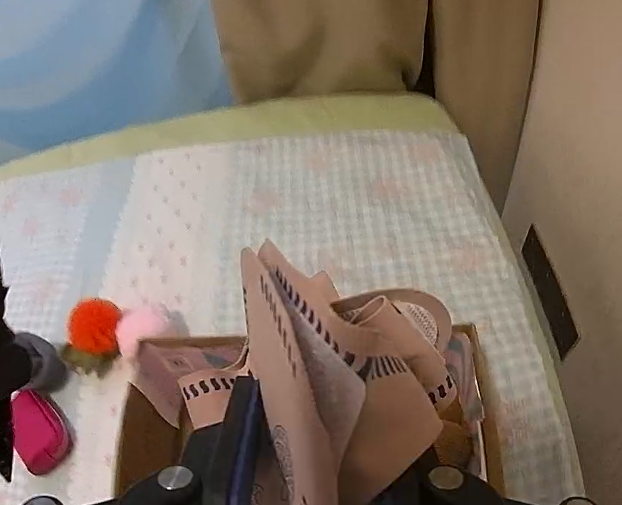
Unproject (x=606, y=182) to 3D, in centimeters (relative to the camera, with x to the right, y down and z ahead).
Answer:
(39.8, -10.0, 51.3)

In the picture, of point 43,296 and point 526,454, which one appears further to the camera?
point 43,296

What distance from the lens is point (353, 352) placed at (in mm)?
105

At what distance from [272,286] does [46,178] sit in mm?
808

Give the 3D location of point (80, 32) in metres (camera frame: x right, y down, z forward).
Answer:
(-0.500, -0.490, 0.819)

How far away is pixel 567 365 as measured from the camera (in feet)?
2.15

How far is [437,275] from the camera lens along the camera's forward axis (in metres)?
0.52

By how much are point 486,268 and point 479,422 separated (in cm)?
23.4

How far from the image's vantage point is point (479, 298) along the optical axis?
48.8 centimetres

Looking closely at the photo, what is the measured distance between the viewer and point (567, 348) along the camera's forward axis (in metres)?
0.66

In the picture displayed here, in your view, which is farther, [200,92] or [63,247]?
[200,92]

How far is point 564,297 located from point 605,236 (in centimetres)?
16.2

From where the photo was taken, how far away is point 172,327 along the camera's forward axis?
478mm

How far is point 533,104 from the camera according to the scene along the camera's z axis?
699 millimetres

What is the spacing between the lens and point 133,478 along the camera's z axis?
13.00 inches

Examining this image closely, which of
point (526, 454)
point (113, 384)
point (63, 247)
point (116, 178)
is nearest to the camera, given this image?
point (526, 454)

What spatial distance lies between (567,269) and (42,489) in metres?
0.80

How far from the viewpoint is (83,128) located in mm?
996

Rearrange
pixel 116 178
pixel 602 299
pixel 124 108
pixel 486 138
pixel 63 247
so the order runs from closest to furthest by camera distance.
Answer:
pixel 602 299 → pixel 63 247 → pixel 116 178 → pixel 486 138 → pixel 124 108

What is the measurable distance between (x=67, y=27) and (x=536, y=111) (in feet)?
3.15

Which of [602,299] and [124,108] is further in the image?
[124,108]

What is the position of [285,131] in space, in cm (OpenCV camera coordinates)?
(-4.1, -20.0, 73.0)

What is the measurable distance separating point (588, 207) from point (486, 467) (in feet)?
1.48
